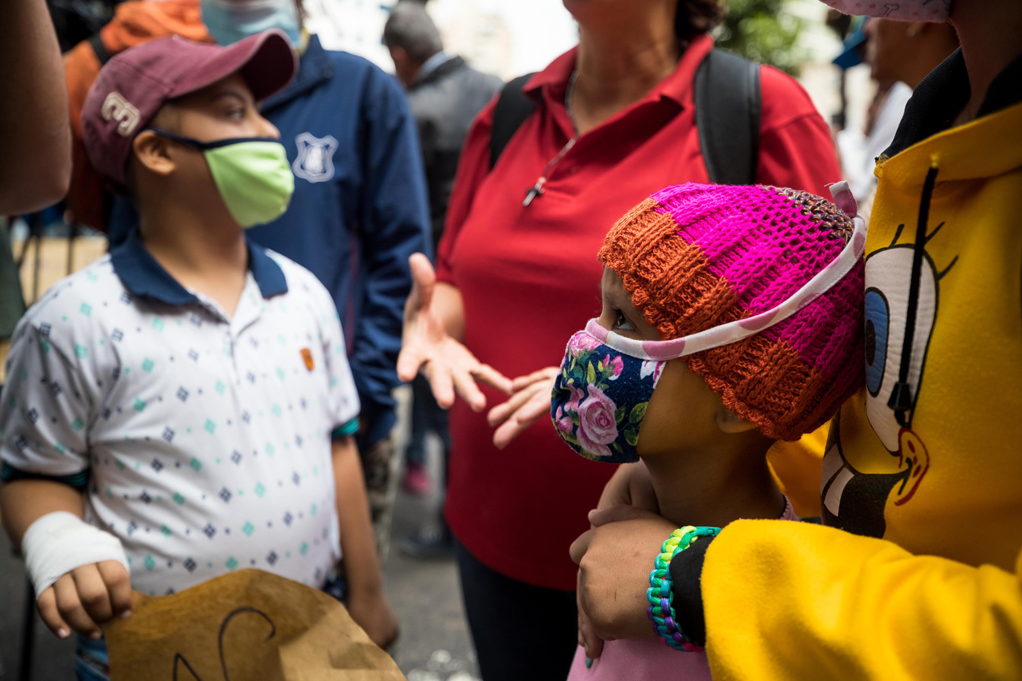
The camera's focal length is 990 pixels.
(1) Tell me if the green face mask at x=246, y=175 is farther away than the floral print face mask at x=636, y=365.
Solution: Yep
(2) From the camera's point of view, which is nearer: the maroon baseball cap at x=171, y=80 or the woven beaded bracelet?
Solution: The woven beaded bracelet
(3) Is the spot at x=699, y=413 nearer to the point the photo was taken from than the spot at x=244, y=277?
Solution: Yep
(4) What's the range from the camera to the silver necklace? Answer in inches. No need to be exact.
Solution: 37 inches
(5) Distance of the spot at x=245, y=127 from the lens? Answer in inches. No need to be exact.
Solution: 39 inches
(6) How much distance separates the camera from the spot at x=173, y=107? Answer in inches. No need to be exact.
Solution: 38 inches
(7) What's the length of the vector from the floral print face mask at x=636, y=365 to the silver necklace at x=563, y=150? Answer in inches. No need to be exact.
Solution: 14 inches
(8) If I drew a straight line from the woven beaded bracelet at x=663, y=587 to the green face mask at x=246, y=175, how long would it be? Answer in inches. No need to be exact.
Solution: 23 inches
